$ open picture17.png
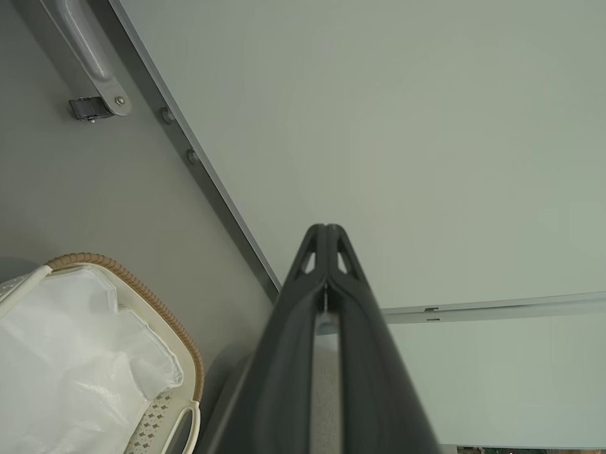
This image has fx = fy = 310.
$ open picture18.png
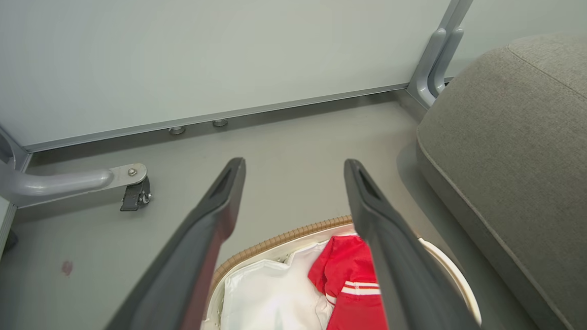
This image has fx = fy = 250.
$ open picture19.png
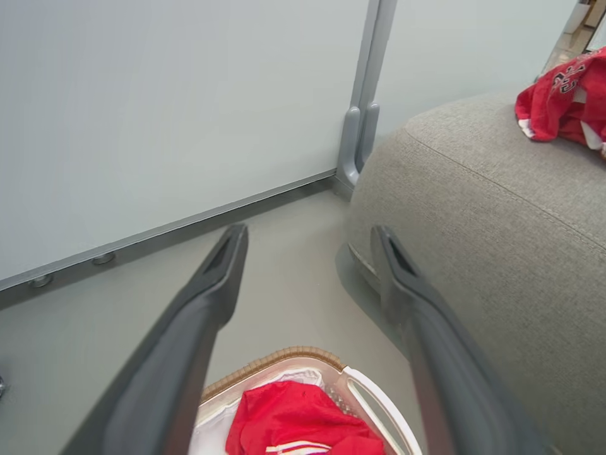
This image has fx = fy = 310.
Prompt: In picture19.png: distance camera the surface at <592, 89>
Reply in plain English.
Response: Roughly 29.3 cm.

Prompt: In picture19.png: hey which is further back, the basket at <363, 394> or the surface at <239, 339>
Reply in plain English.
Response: The surface at <239, 339>, I'd say.

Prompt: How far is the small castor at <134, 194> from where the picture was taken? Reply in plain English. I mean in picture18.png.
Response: Close to 44.0 cm.

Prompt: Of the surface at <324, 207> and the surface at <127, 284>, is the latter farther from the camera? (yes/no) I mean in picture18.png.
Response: No.

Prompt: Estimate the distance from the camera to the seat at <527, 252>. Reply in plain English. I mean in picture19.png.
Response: Somewhere near 30.3 cm.

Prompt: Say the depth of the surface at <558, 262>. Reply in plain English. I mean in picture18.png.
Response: Estimated at 31.4 cm.

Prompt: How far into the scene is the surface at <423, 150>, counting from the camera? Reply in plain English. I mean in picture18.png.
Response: Approximately 49.3 cm.

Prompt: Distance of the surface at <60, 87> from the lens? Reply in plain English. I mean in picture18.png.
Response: It's about 39.0 cm away.

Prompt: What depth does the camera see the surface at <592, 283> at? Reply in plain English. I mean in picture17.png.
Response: The camera is 65.1 cm from the surface at <592, 283>.

